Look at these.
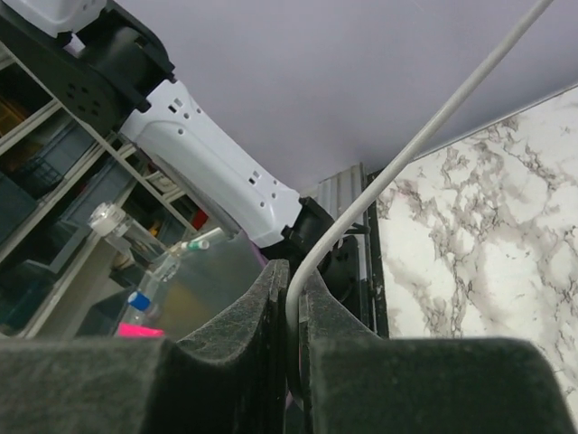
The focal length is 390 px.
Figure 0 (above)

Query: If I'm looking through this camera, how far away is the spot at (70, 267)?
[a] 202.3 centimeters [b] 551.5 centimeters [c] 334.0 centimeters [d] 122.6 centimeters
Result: a
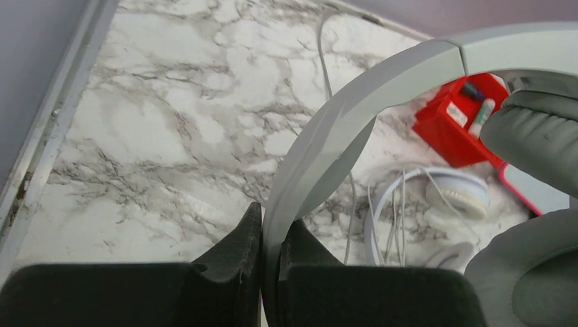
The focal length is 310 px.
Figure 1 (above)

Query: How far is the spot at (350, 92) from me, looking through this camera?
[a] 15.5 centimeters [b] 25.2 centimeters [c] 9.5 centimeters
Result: c
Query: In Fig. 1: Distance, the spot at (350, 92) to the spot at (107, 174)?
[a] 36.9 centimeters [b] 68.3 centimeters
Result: a
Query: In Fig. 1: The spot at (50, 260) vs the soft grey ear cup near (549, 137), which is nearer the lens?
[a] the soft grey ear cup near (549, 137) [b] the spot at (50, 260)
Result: a
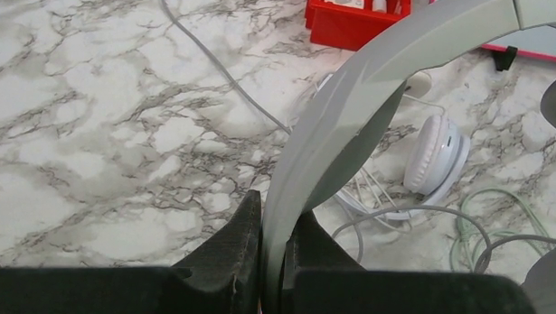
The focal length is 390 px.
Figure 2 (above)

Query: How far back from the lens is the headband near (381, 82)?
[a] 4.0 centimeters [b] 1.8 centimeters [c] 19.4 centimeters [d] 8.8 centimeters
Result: d
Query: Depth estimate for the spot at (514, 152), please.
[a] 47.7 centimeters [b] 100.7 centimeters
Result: a
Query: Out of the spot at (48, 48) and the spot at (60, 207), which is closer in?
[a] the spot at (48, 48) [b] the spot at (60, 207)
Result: b
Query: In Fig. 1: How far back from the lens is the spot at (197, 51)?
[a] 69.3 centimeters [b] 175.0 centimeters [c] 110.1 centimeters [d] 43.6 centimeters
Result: d
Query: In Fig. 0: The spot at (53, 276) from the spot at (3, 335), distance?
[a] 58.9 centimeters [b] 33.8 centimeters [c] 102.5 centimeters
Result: b
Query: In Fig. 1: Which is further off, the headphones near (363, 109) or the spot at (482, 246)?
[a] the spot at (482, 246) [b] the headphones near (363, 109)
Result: a
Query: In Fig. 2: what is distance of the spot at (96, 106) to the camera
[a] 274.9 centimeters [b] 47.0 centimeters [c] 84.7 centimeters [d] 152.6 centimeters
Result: b
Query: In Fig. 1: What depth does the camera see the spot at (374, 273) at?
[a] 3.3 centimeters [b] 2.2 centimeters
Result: a
